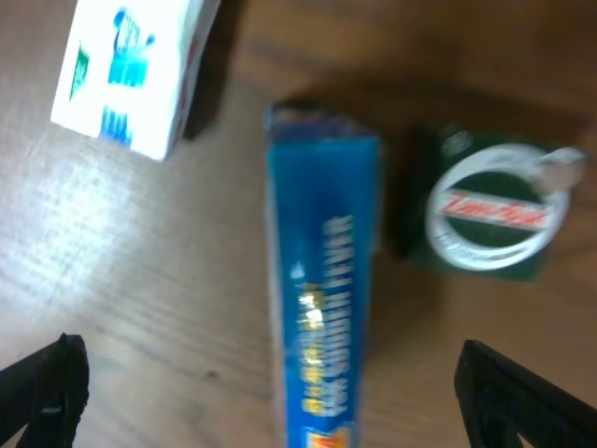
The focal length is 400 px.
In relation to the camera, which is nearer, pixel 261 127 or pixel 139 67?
pixel 139 67

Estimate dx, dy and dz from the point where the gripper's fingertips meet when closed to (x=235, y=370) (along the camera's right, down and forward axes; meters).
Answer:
(-0.031, 0.052, 0.142)

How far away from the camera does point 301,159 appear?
0.307 ft

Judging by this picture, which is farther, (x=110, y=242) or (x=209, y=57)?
(x=110, y=242)

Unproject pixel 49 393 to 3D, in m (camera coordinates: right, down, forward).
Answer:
(-0.049, 0.034, 0.076)

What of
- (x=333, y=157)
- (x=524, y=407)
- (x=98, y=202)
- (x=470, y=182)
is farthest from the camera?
(x=98, y=202)

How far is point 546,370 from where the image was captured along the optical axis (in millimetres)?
241

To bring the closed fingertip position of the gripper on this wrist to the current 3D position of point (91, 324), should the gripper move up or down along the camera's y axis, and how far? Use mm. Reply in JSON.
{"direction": "down", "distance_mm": 23}

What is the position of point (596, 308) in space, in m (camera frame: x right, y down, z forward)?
(0.160, 0.045, 0.227)

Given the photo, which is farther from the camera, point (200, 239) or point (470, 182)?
point (200, 239)

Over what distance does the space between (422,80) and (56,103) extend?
6.19 inches

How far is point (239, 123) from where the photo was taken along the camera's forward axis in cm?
18.9

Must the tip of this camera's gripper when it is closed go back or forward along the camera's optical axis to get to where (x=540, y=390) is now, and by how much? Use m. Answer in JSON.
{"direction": "back", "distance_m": 0.022}

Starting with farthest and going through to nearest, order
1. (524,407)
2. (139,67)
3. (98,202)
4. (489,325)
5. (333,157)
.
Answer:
(489,325)
(98,202)
(139,67)
(333,157)
(524,407)

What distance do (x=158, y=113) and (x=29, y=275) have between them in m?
0.13

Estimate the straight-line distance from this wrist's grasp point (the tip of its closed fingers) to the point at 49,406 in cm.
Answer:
4.7

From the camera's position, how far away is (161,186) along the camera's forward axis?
0.20 metres

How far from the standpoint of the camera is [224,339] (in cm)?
23.0

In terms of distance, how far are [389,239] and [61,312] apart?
18.8 centimetres

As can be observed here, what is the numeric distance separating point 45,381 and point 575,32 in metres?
0.23

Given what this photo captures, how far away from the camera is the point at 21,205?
20.0 cm

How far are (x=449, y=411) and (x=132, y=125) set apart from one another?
23.8 centimetres

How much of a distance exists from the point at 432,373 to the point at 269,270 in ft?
0.38

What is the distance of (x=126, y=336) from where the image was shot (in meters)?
0.23

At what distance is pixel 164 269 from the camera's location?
0.21 metres

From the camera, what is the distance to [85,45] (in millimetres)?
148

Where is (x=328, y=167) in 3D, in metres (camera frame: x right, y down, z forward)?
(0.007, -0.013, 0.094)
